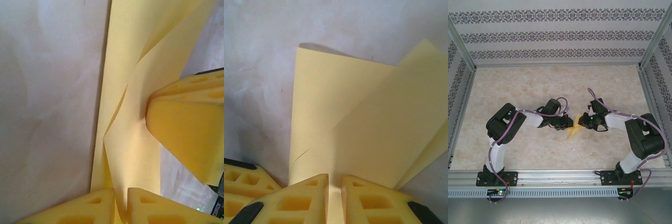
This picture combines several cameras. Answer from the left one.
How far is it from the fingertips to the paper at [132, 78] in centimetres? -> From the end effector fingertips to the paper at [132, 78] it is 4.8 cm.
